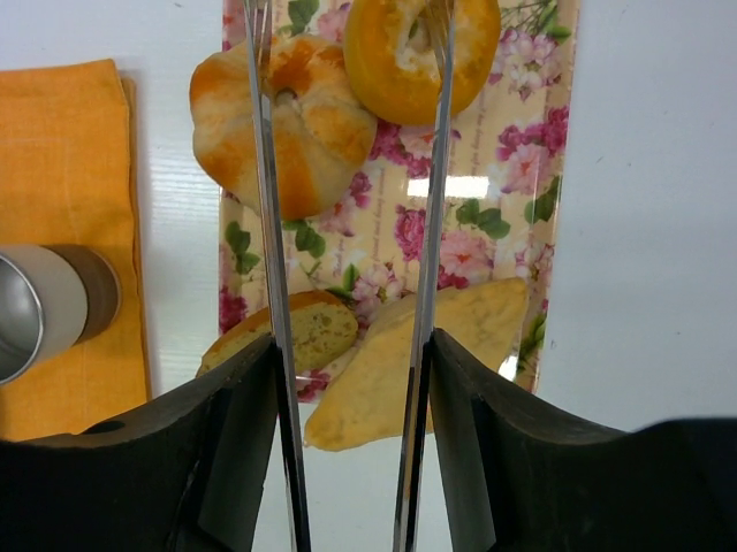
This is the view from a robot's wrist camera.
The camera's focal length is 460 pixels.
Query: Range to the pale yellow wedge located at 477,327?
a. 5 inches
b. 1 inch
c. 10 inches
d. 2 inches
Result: c
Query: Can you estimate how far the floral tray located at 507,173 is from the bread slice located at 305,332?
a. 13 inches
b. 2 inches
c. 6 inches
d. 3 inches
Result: c
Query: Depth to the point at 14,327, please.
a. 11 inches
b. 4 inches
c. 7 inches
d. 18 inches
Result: a
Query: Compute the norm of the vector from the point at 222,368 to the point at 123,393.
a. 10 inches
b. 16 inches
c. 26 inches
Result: a
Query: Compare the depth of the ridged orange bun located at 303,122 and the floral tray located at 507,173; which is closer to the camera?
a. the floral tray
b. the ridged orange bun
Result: b
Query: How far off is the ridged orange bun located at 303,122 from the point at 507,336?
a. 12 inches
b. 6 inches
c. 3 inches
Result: b
